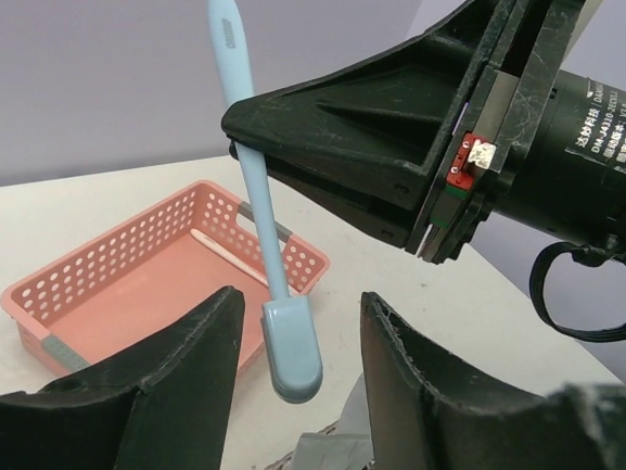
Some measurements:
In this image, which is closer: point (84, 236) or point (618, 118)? point (618, 118)
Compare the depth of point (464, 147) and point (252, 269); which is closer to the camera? point (464, 147)
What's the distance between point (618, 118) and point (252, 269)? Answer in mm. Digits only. 531
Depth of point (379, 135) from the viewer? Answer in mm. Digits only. 168
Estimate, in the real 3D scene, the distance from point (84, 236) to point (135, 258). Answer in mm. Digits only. 86
